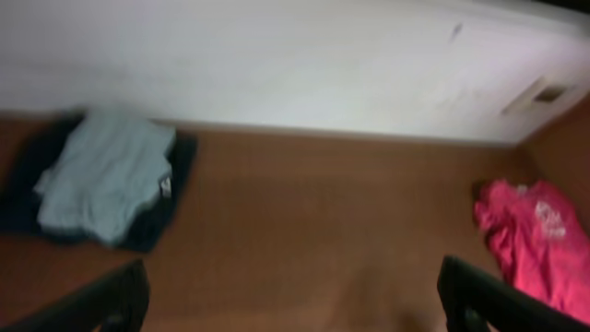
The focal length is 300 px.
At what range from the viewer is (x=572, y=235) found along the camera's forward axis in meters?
0.808

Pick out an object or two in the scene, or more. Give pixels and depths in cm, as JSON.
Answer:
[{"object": "red T-shirt", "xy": [530, 241], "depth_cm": 74.1}]

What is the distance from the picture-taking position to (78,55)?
20.79 inches

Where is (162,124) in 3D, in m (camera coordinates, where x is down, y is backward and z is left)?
(-0.098, -0.684, 0.308)

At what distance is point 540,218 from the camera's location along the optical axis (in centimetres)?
79.4

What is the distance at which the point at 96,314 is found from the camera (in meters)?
0.071

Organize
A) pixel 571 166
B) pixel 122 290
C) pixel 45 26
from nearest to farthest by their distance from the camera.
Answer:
pixel 122 290, pixel 45 26, pixel 571 166

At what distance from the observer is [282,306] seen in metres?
0.529

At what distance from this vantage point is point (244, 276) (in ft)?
1.778

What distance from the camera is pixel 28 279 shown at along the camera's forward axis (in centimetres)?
45.6

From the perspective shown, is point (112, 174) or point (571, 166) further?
point (571, 166)

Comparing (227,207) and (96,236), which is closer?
(96,236)

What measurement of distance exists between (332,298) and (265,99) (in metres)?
0.439

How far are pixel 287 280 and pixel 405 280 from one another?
0.825 feet

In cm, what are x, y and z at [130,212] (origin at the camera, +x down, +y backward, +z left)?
(7.8, -50.7, 28.3)

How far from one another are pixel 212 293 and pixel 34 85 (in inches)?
20.41

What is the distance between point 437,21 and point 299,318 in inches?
23.96

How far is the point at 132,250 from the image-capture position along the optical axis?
51.3 cm
